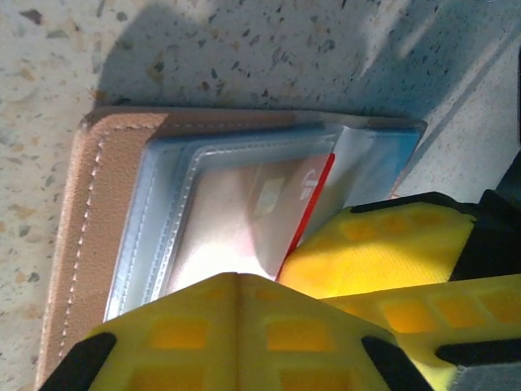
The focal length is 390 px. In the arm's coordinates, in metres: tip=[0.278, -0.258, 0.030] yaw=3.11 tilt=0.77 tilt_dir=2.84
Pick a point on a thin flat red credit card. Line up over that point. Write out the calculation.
Thin flat red credit card: pixel (311, 203)
Where the gripper would land: (205, 263)
Error right in the image: about 0.041 m
Error up in the image: about -0.004 m
Image right, in the arm's axes = (cos(yaw), sin(yaw)) = (cos(3.11), sin(3.11)) = (-1.000, 0.032)
Image up, in the arm's axes = (-sin(yaw), cos(yaw)) = (-0.032, -1.000)
Move = error right * image right + error up * image up = 0.041 * (-1.000, 0.032) + (-0.004) * (-0.032, -1.000) = (-0.041, 0.005) m
Target = tip + move = (0.278, -0.258) + (-0.041, 0.005) = (0.237, -0.253) m
Distance to move = sqrt((-0.041)^2 + 0.005^2) = 0.041 m
Lined up before the move (within 0.02 m)? 0.041 >= 0.02, so no
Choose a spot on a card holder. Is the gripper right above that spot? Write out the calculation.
Card holder: pixel (99, 213)
Where the gripper would land: (205, 263)
Error right in the image: about -0.021 m
Error up in the image: about 0.031 m
Image right, in the arm's axes = (cos(yaw), sin(yaw)) = (cos(3.11), sin(3.11)) = (-1.000, 0.032)
Image up, in the arm's axes = (-sin(yaw), cos(yaw)) = (-0.032, -1.000)
Move = error right * image right + error up * image up = -0.021 * (-1.000, 0.032) + 0.031 * (-0.032, -1.000) = (0.020, -0.032) m
Target = tip + move = (0.278, -0.258) + (0.020, -0.032) = (0.298, -0.290) m
Distance to move = sqrt(0.020^2 + (-0.032)^2) = 0.038 m
Lined up (within 0.02 m)? 0.038 >= 0.02, so no
